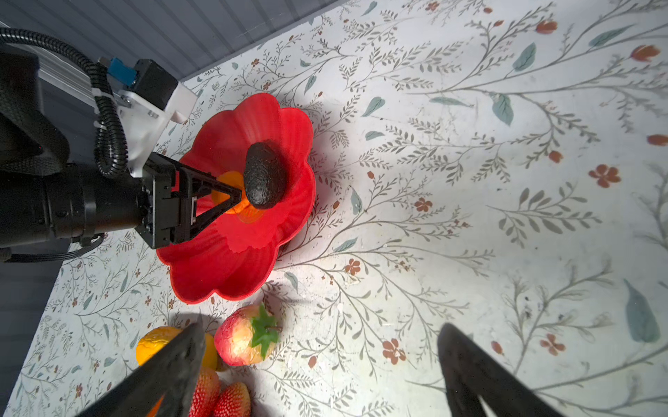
> Would moving the gripper 10 centimetres in its pointing direction leave it still before the avocado at (x=265, y=176)?
Yes.
> Which way is the avocado at (x=265, y=176) from the fingertips, left or right, and how far in centimeters?
It's 6.2 centimetres to the left.
> teleop check: sideways distance from claw to the red flower-shaped fruit bowl at (x=223, y=264) in centimeters?
12.3 centimetres to the left, more or less.
> Suppose you drive the end effector forward by 27 centimetres. Would you still come up short of the red flower-shaped fruit bowl at (x=223, y=264)?
No.
